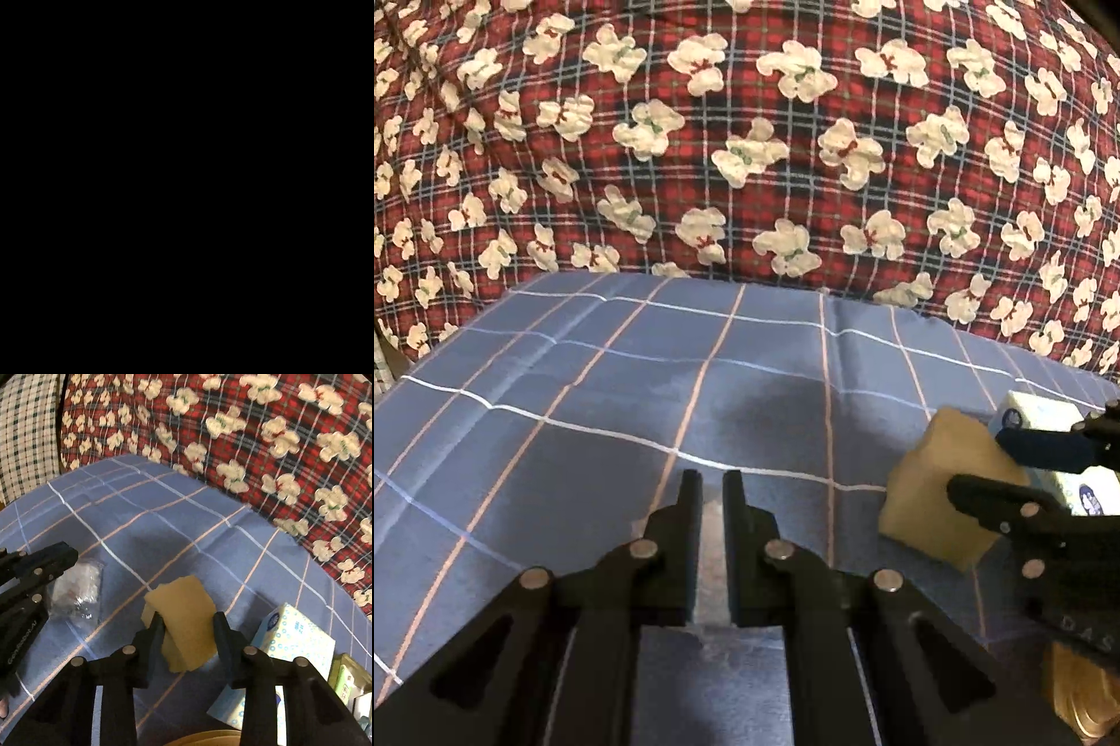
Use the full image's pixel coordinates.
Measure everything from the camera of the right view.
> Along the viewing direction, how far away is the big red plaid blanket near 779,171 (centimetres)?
Roughly 31.6cm.
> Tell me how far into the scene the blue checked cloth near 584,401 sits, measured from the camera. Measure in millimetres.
Roughly 213mm.
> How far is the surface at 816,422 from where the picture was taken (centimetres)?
Roughly 22.1cm.
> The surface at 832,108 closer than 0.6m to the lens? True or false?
True.
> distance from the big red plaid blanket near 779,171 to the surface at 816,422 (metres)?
Roughly 0.254m.
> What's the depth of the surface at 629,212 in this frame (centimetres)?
Roughly 36.3cm.
